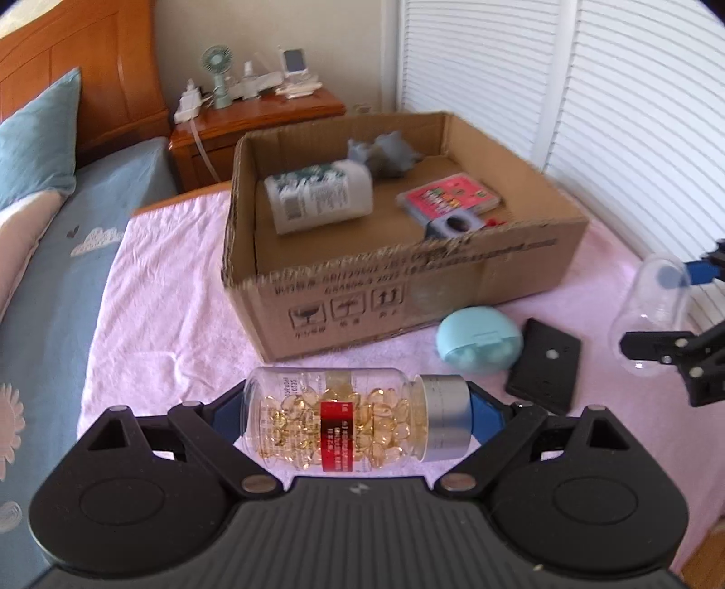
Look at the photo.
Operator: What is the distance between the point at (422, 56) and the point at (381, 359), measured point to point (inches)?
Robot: 44.1
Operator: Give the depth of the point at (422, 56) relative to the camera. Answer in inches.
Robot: 35.3
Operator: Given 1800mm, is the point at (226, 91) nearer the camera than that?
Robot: Yes
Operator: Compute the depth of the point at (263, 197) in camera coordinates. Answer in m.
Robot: 0.331
